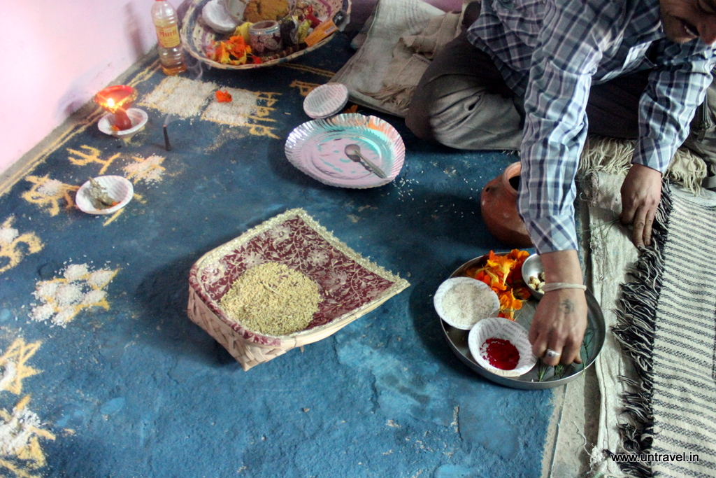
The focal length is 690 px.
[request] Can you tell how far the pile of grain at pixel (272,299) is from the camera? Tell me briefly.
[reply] Roughly 4.0ft from the viewpoint.
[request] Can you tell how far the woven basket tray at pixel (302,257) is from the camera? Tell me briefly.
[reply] Roughly 4.3ft from the viewpoint.
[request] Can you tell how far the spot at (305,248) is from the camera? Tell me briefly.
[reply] Roughly 4.3ft from the viewpoint.
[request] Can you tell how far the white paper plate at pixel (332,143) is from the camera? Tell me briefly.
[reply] Roughly 4.9ft from the viewpoint.
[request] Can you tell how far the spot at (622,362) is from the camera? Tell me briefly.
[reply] Roughly 3.8ft from the viewpoint.
